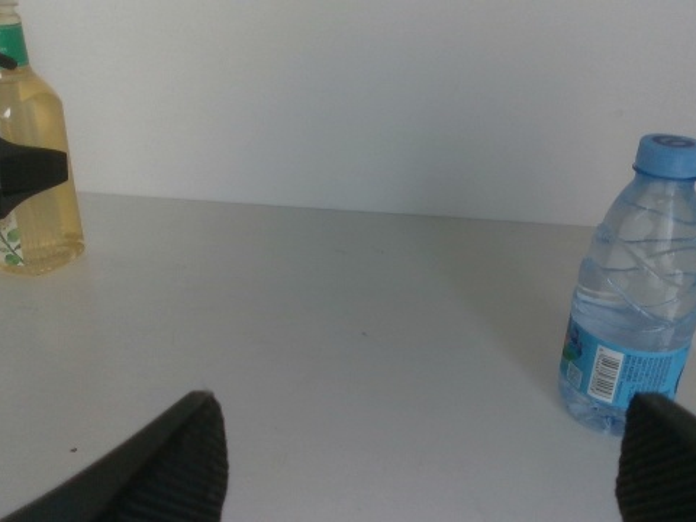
<question>Give me the range from the camera to the tea bottle at <39, 113>. Use millimetres.</question>
<answer>Approximately 473 millimeters.</answer>
<question>How far from pixel <268, 361> is the tea bottle at <39, 113>, in millimetres?</question>
<answer>Approximately 238 millimeters.</answer>
<question>At what distance from the camera does pixel <316, 355> appear, in millimetres?</question>
<answer>Approximately 431 millimeters.</answer>
<question>how far away is pixel <686, 373> from the camera in this shot
Use millimetres.</question>
<answer>Approximately 428 millimeters.</answer>
<question>Depth estimate for pixel <690, 57>, please. Use millimetres.</question>
<answer>Approximately 549 millimeters.</answer>
<question>Please report the distance between the lens and pixel <342, 413>. Use millimetres.</question>
<answer>Approximately 381 millimeters.</answer>
<question>If I drew a straight line from pixel <690, 57> to pixel <342, 413>, how long would it be, in millimetres?</question>
<answer>Approximately 432 millimeters.</answer>
<question>What's farther from the viewpoint: pixel <351, 193> or pixel <268, 361>?</question>
<answer>Pixel <351, 193>.</answer>
